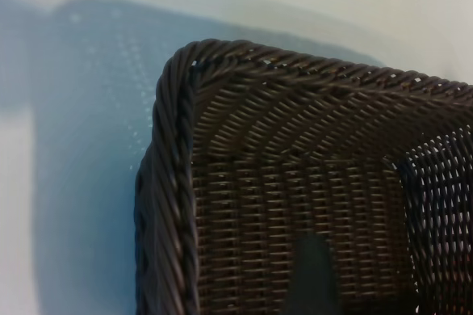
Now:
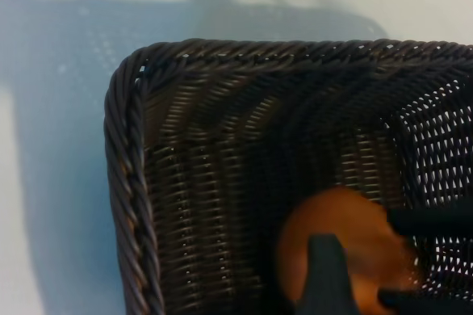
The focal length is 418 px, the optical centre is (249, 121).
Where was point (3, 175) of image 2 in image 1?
[15, 167]
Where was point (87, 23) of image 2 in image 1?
[120, 25]
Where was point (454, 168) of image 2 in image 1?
[460, 214]
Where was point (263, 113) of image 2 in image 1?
[288, 135]
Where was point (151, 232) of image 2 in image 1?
[193, 229]
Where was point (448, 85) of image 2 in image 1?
[460, 129]
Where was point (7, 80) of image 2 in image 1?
[34, 68]
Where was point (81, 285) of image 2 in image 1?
[80, 299]
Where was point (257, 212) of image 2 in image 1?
[269, 238]
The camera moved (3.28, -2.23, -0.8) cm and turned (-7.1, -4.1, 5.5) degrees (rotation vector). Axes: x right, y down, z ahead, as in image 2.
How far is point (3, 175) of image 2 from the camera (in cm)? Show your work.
Same point in image 1: (15, 167)
Lens distortion: small
Corrected for the turn = (15, 167) rotated by (7.1, 4.1, -5.5) degrees = (57, 134)
Shift in x = 57 - 3 = 54 px
Pixels from centre = 57 - 249 = -192 px
Depth = (focal length · move right - pixels from centre · move ahead) / shift = (418 · 3.28 - (-192) · (-0.8)) / 54 = (1371.04 - 153.6) / 54 = 1217.44 / 54 = 22.5 cm
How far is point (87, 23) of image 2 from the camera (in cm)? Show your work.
Same point in image 1: (120, 25)
Lens distortion: small
Corrected for the turn = (120, 25) rotated by (7.1, 4.1, -5.5) degrees = (137, -17)
Shift in x = 137 - 87 = 50 px
Pixels from centre = 137 - 249 = -112 px
Depth = (focal length · move right - pixels from centre · move ahead) / shift = (418 · 3.28 - (-112) · (-0.8)) / 50 = (1371.04 - 89.6) / 50 = 1281.44 / 50 = 25.6 cm
